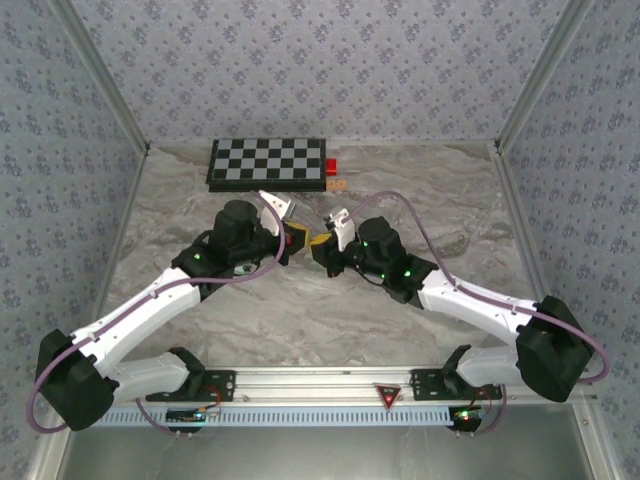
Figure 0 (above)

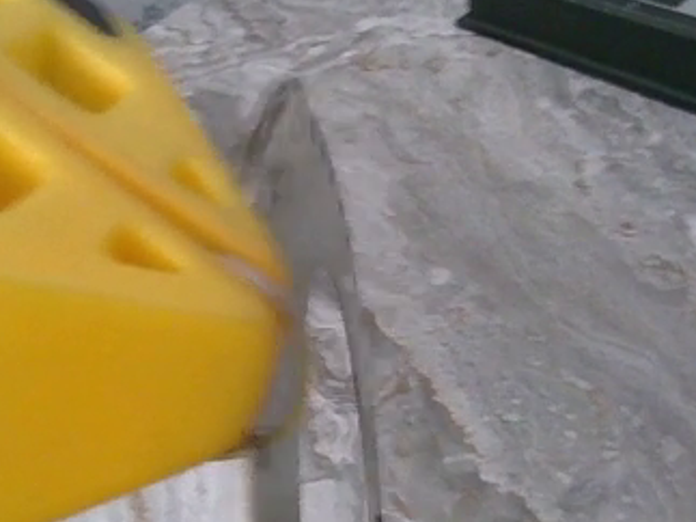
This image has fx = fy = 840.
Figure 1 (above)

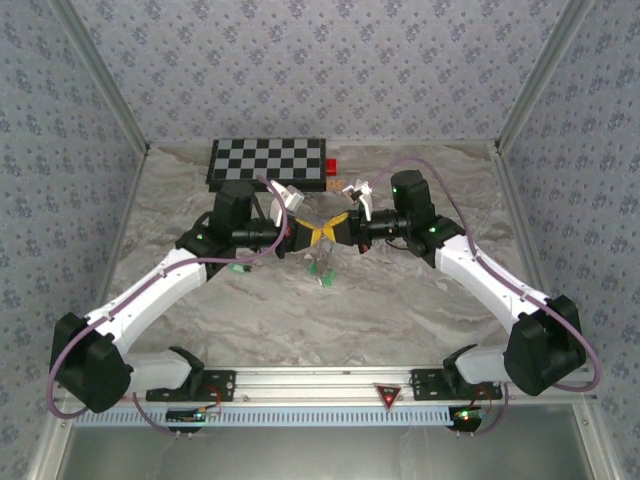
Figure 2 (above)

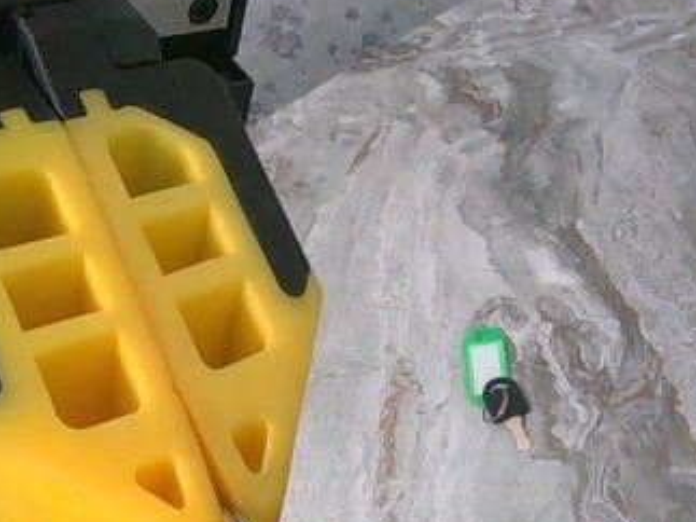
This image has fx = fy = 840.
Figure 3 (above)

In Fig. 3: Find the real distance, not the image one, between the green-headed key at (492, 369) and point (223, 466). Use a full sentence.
A string stretched from the green-headed key at (492, 369) to point (223, 466) would measure 13.3 in.

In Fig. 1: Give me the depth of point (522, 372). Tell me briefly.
The distance from the camera to point (522, 372) is 13.7 in.

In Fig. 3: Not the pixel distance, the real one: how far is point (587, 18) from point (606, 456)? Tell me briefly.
Going straight from point (587, 18) to point (606, 456) covers 13.3 in.

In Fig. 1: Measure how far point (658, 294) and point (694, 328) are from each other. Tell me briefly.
Point (658, 294) and point (694, 328) are 0.9 in apart.

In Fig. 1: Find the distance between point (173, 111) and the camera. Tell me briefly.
From the lens, point (173, 111) is about 3.1 in away.

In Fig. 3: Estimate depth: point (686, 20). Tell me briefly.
From the lens, point (686, 20) is about 21.6 in away.

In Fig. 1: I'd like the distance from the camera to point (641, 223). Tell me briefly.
The distance from the camera to point (641, 223) is 15.3 in.

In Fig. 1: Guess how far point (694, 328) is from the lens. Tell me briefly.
Point (694, 328) appears at a camera distance of 13.6 in.

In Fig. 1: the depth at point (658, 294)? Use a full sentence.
From where the picture was taken, point (658, 294) is about 14.2 in away.

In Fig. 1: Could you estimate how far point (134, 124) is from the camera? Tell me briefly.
The depth at point (134, 124) is 2.9 in.

